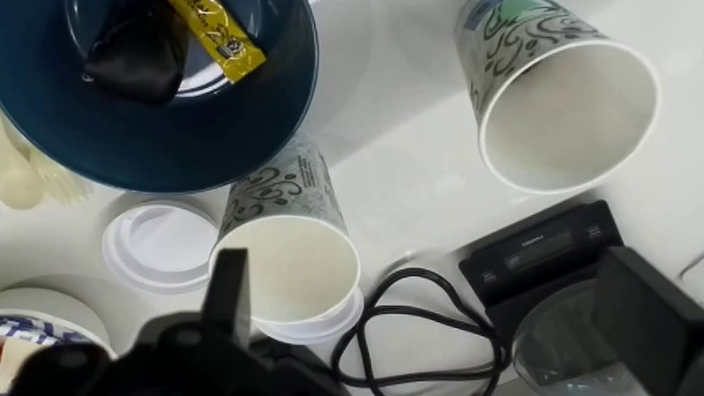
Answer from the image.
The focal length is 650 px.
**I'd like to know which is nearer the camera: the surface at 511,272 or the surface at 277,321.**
surface at 277,321

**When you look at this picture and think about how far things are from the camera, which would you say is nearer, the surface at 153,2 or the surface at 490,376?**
surface at 153,2

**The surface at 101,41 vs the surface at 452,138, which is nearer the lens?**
surface at 101,41

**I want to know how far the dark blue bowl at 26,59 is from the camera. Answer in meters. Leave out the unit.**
0.344

